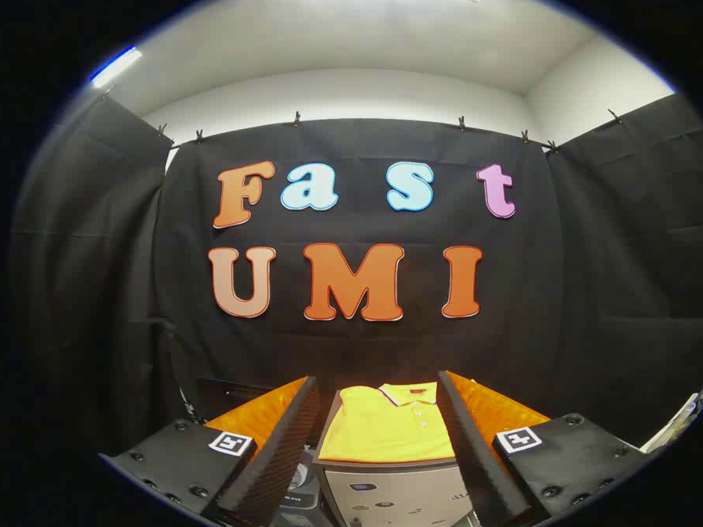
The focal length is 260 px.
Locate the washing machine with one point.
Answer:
[396, 497]

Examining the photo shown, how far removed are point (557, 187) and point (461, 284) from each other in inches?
33.72

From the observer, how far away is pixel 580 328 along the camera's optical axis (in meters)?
0.792

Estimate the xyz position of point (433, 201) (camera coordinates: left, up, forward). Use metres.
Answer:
(-0.335, 0.301, 0.998)

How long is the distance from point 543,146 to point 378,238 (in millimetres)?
1223

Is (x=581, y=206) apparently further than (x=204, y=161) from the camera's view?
No

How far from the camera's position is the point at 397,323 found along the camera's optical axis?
3.092 feet

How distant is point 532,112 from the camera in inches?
45.16

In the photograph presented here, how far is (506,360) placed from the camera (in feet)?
2.956

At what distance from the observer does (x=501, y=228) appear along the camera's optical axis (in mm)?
970

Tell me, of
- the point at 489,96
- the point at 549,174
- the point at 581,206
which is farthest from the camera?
the point at 489,96

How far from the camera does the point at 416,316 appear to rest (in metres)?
0.942

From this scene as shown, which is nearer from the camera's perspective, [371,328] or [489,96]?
[371,328]

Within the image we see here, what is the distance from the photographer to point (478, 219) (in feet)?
3.217

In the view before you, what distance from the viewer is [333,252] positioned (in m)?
0.965

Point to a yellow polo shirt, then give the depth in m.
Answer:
[385,430], 0.408 m

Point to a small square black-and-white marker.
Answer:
(231, 442)

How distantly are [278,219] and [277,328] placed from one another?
1.640 feet

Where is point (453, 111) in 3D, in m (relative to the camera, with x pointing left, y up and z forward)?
(-0.560, 1.039, 1.157)

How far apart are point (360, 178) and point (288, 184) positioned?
314mm
